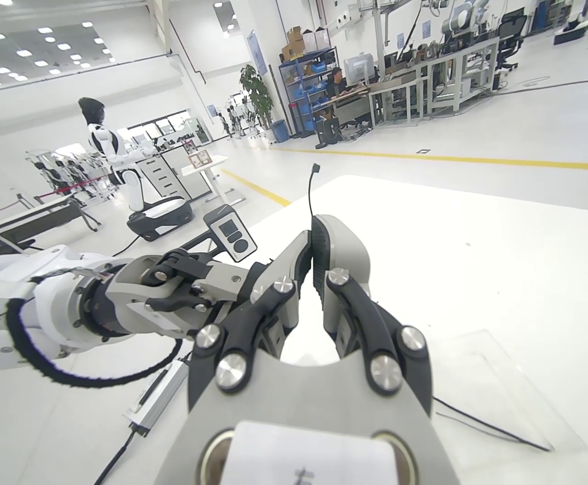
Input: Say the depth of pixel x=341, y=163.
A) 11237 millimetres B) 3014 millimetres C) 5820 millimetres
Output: B
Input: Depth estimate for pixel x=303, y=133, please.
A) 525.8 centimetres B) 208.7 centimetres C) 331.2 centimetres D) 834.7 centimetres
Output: A
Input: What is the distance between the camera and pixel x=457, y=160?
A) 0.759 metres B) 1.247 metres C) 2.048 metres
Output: C
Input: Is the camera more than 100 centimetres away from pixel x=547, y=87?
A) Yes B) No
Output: A
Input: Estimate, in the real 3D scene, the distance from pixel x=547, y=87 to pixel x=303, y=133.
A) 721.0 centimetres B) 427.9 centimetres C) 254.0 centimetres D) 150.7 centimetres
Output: B
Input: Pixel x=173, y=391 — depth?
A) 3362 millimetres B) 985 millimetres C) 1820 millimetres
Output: B
